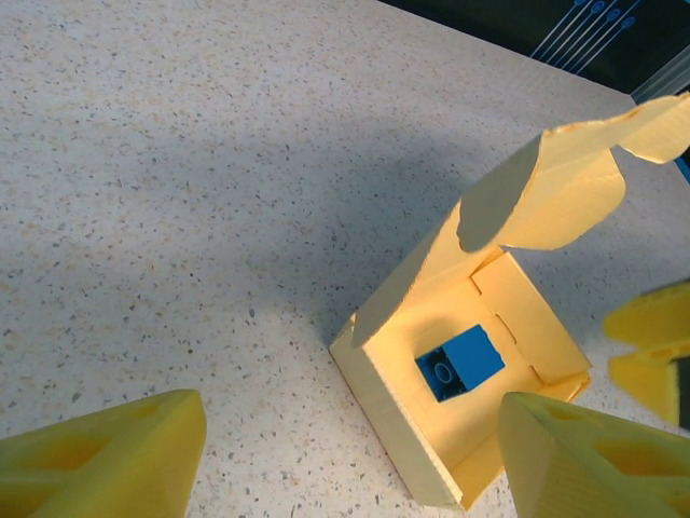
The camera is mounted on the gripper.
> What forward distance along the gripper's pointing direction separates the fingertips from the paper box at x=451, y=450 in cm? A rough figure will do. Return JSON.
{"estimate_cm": 11}
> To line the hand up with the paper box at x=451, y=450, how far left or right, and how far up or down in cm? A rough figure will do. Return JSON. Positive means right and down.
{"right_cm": 6, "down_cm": 15}
